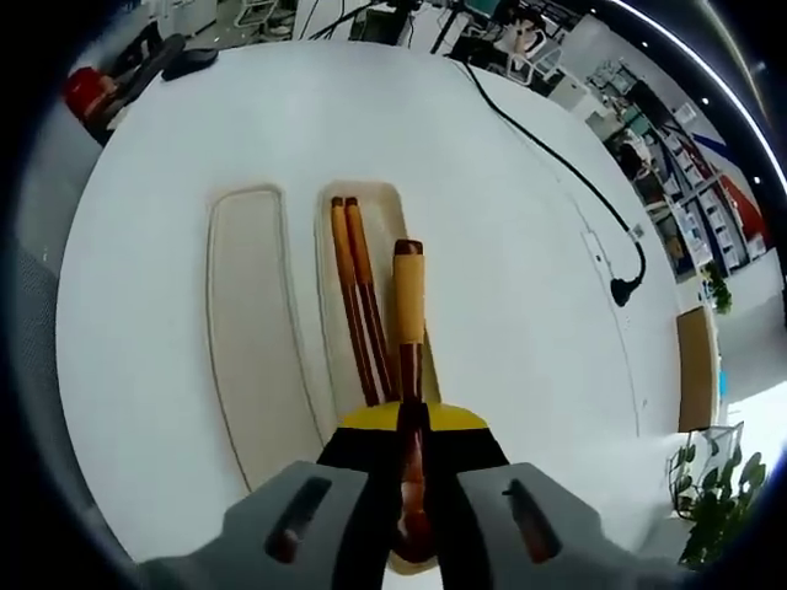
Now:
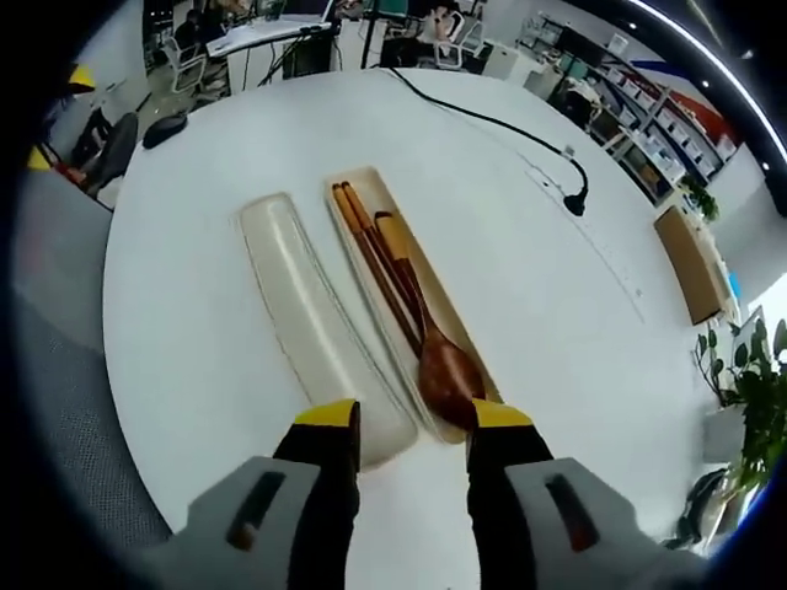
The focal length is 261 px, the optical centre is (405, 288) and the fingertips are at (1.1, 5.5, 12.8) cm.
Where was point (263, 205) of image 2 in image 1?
[246, 200]
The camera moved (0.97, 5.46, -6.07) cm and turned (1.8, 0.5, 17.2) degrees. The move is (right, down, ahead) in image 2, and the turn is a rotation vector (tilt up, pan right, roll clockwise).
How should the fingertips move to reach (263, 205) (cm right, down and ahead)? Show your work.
In image 1: (246, 200)
Lens distortion: too large to triangulate
Estimated depth ≈ 21.4 cm
Right of the camera ≈ -13.6 cm
Down from the camera ≈ -7.9 cm
From the fingertips = (right, down, depth) - fingertips = (-13.6, -7.9, 21.4) - (1.1, 5.5, 12.8) = (-14.7, -13.4, 8.6) cm
Between the fingers? no
